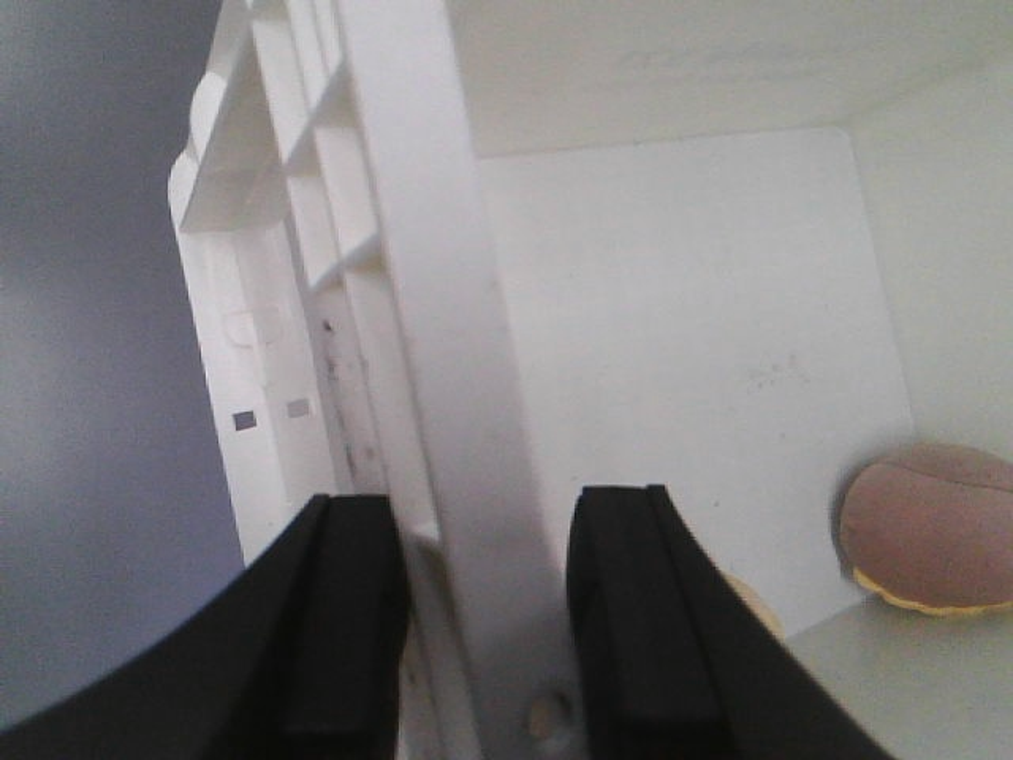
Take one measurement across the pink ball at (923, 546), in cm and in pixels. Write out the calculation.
Actual size ~ 9.1 cm
Edge pixels: (923, 442), (923, 611)
Apparent size = 611 - 442 = 169 px
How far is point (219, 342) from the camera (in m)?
0.39
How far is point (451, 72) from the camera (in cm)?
9.7
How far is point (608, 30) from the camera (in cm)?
25.5
